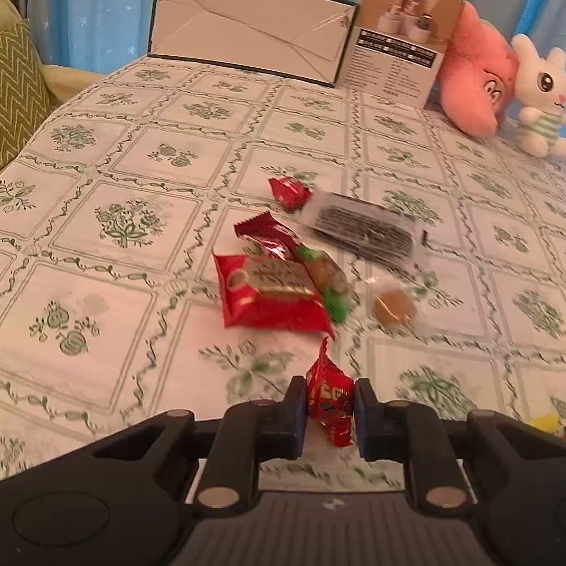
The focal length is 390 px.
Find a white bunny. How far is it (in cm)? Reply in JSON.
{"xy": [544, 85], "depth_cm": 45.0}
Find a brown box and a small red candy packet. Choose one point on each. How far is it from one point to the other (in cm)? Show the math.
Brown box: pixel (405, 24), depth: about 42.7 cm
Small red candy packet: pixel (266, 292), depth: about 17.7 cm
Offset across the image: about 38.1 cm
Depth offset = 42.7 - 17.7 = 25.0 cm
Distance = sqrt(offset across the image^2 + depth offset^2) = sqrt(38.1^2 + 25.0^2) = 45.6 cm
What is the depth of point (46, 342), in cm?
15.7
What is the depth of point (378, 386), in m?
0.197
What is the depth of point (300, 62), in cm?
45.4
